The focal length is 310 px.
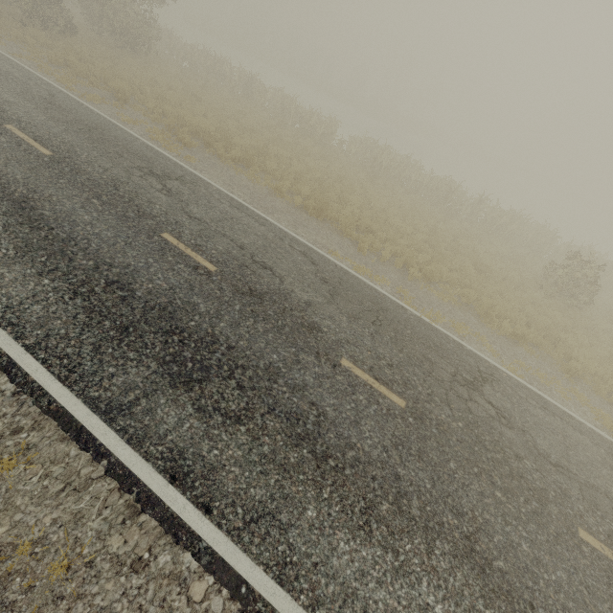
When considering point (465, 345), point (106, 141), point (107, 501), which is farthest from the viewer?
point (106, 141)

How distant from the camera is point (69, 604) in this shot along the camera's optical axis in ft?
9.87

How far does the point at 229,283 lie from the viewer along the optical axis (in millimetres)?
6844

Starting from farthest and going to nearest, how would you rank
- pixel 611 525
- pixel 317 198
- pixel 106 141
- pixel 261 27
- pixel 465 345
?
pixel 261 27, pixel 317 198, pixel 106 141, pixel 465 345, pixel 611 525

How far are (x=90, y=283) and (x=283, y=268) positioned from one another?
4196mm

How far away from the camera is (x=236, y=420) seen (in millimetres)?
4684

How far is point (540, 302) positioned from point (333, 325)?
38.5ft

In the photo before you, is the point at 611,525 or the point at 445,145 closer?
the point at 611,525

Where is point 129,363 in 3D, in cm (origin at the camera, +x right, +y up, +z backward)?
(-275, -89, -477)

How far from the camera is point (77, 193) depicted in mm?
7266

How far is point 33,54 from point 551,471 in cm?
2404

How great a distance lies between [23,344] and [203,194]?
21.4ft

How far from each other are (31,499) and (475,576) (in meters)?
5.72

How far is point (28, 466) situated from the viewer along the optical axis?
3.58 metres

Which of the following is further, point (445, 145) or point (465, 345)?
point (445, 145)

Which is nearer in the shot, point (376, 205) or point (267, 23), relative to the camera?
point (376, 205)

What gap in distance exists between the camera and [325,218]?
12.1 m

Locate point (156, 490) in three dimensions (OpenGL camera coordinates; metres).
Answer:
(-1.85, -2.27, -3.78)

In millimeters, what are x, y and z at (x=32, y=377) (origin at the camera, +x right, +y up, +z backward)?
(-3774, -981, -4215)

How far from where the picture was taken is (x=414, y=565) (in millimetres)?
4098
